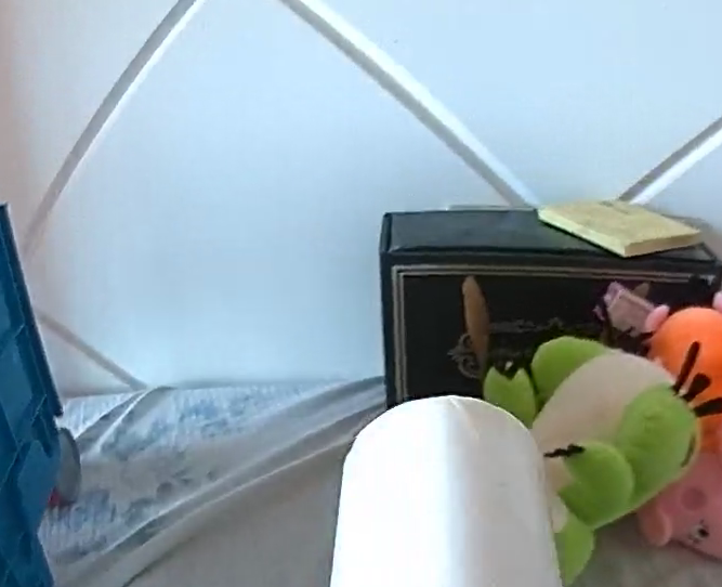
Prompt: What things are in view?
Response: In view are a black box, a yellow pad-like object, some plush toys, a blue plastic object, a rounded white object and a patterned sheet.

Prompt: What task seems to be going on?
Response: Possibly handling soft toys

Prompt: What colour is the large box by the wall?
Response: The large box is black.

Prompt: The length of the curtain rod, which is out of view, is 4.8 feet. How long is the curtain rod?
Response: The curtain rod is 4.8 feet long.

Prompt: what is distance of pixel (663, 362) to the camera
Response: 46.0 cm

